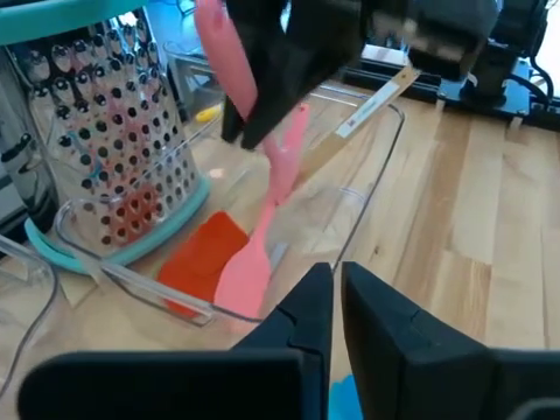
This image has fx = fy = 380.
1. What's the depth to the red spatula near (202, 259)? No need to be exact.
approximately 0.31 meters
2. Please tell me the depth of the pink blade near (245, 271) as seen from the camera. No need to be exact.
approximately 0.29 meters
3. Guess how far the point at (414, 205) is from the lens. No need to be exact.
approximately 0.39 meters
4. So how far away from us is the point at (125, 256) in this picture? No need to be exact.
approximately 0.32 meters
5. nearer the camera? the point at (396, 237) or the point at (43, 120)
the point at (43, 120)
